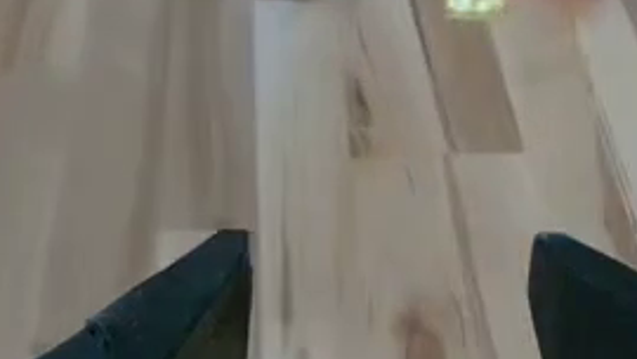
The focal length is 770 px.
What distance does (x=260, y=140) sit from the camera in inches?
14.04

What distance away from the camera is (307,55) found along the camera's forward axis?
389mm

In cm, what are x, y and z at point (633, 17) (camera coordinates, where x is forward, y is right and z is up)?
(43.3, 18.3, 9.4)

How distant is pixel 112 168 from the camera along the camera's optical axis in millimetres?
340

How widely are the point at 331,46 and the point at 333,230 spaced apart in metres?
0.11

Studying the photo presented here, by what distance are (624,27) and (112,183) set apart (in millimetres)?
293

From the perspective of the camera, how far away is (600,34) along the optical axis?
1.387 ft

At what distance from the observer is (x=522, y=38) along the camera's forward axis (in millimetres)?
413

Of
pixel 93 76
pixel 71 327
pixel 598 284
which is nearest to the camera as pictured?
pixel 598 284

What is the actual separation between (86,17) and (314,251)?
0.564 ft

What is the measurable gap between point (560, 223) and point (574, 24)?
0.13 m

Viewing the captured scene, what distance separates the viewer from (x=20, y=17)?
0.38 metres

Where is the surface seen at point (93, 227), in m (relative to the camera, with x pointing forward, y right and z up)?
(0.323, -0.094, -0.020)

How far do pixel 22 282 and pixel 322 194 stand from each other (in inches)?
5.07

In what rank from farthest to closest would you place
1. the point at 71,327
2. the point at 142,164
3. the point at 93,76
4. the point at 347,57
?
the point at 347,57, the point at 93,76, the point at 142,164, the point at 71,327

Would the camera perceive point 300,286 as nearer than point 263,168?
Yes

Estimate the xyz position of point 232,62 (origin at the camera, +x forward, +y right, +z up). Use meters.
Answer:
(0.380, -0.043, 0.059)

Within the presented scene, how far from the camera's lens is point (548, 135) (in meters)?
0.38

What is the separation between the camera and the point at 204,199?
0.34 m

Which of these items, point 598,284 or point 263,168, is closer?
point 598,284

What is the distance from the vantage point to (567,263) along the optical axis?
0.09m

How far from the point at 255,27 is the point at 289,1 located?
27 mm

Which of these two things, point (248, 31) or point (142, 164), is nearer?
point (142, 164)
